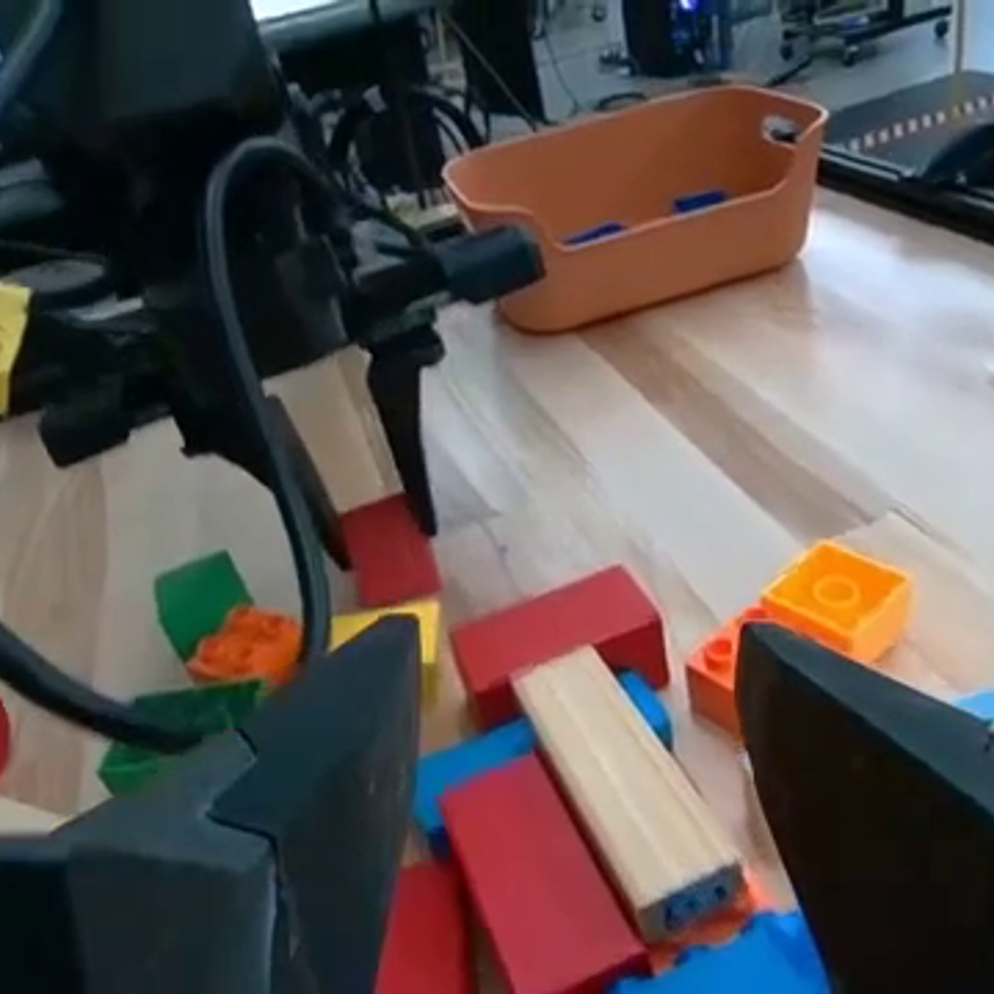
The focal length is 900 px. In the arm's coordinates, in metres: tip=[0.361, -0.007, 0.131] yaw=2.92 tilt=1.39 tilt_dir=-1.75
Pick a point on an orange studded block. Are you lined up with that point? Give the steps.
Orange studded block: pixel (840, 595)
Going straight down, the gripper lands: below the picture
Offset right in the picture ≈ 0.069 m
Offset up in the picture ≈ 0.134 m
Picture right, in the arm's axes = (cos(yaw), sin(yaw)) = (cos(2.92), sin(2.92)) = (-0.976, 0.220)
Picture up, in the arm's axes = (-sin(yaw), cos(yaw)) = (-0.220, -0.976)
Move = offset right * picture right + offset up * picture up = 0.069 * (-0.976, 0.220) + 0.134 * (-0.220, -0.976) = (-0.097, -0.116) m
Goal = tip + move = (0.361, -0.007) + (-0.097, -0.116) = (0.264, -0.123) m
Distance to move = sqrt((-0.097)^2 + (-0.116)^2) = 0.151 m
Lined up (within 0.02 m)? 0.151 >= 0.02, so no
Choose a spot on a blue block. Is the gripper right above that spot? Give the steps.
Blue block: pixel (473, 757)
Going straight down, the gripper lands: below the picture
Offset right in the picture ≈ -0.045 m
Offset up in the picture ≈ 0.095 m
Picture right, in the arm's axes = (cos(yaw), sin(yaw)) = (cos(2.92), sin(2.92)) = (-0.976, 0.220)
Picture up, in the arm's axes = (-sin(yaw), cos(yaw)) = (-0.220, -0.976)
Move = offset right * picture right + offset up * picture up = -0.045 * (-0.976, 0.220) + 0.095 * (-0.220, -0.976) = (0.023, -0.103) m
Goal = tip + move = (0.361, -0.007) + (0.023, -0.103) = (0.384, -0.110) m
Distance to move = sqrt(0.023^2 + (-0.103)^2) = 0.106 m
Lined up (within 0.02 m)? 0.106 >= 0.02, so no
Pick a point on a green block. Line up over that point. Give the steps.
Green block: pixel (202, 589)
Going straight down, the gripper lands: below the picture
Offset right in the picture ≈ -0.146 m
Offset up in the picture ≈ 0.181 m
Picture right, in the arm's axes = (cos(yaw), sin(yaw)) = (cos(2.92), sin(2.92)) = (-0.976, 0.220)
Picture up, in the arm's axes = (-sin(yaw), cos(yaw)) = (-0.220, -0.976)
Move = offset right * picture right + offset up * picture up = -0.146 * (-0.976, 0.220) + 0.181 * (-0.220, -0.976) = (0.103, -0.209) m
Goal = tip + move = (0.361, -0.007) + (0.103, -0.209) = (0.464, -0.216) m
Distance to move = sqrt(0.103^2 + (-0.209)^2) = 0.233 m
Lined up already (within 0.02 m)? 0.233 >= 0.02, so no
